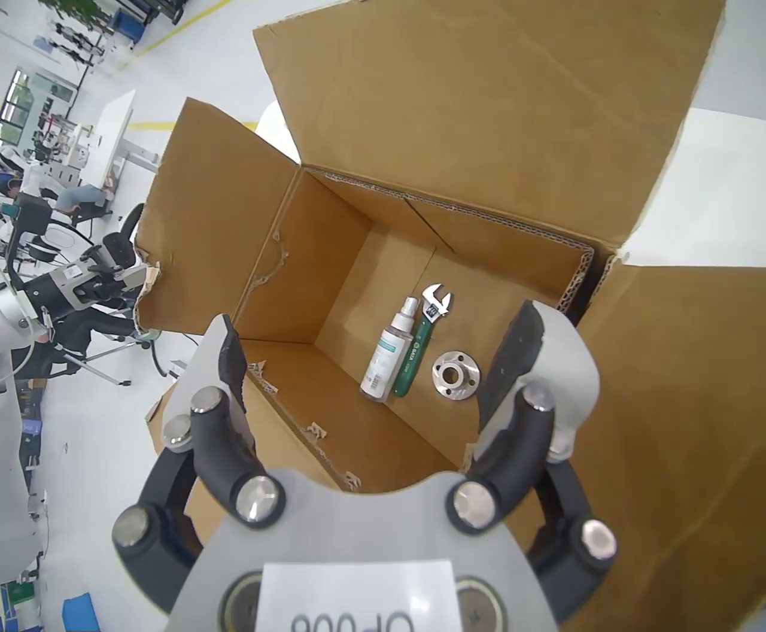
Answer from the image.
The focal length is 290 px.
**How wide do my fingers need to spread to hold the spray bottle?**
37 mm

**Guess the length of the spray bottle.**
139 mm

